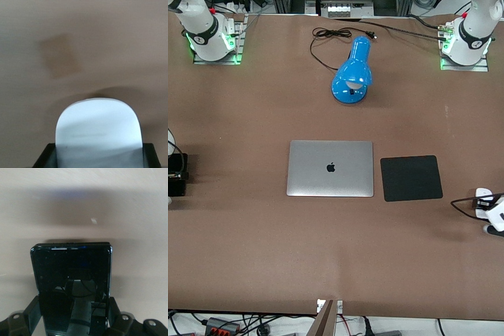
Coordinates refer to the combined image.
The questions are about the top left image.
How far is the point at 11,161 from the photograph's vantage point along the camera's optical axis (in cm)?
19.6

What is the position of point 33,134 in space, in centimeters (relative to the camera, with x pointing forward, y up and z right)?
(18.6, -4.0, -3.9)

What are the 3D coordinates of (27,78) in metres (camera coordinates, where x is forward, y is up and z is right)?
(0.170, 0.005, -0.040)

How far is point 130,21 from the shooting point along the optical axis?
0.148 m

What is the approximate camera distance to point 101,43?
0.155m

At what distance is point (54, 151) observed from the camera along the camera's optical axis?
155 mm

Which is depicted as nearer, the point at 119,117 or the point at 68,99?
the point at 119,117

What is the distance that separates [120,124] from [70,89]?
0.150 ft

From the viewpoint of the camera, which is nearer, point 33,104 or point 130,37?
point 130,37

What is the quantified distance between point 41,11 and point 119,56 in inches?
2.42

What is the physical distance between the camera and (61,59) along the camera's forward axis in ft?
0.533

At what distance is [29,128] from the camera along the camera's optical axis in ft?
0.604

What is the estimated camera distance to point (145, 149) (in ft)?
0.471

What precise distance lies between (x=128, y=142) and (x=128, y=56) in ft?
0.194

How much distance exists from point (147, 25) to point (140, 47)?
0.016 meters

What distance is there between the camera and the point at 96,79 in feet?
0.541
